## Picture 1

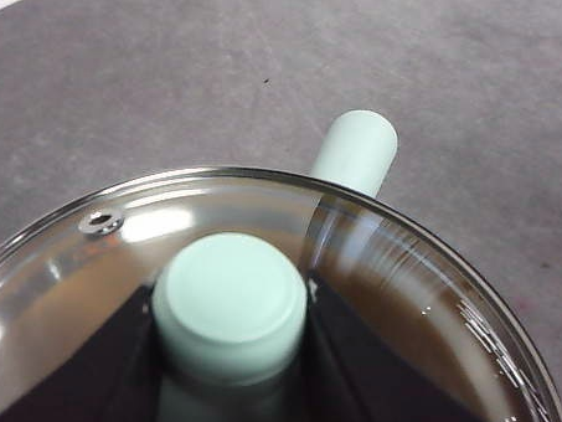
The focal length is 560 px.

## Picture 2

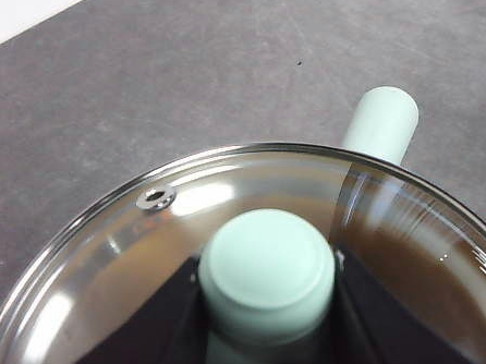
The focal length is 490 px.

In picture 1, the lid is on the left.
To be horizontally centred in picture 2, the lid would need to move left.
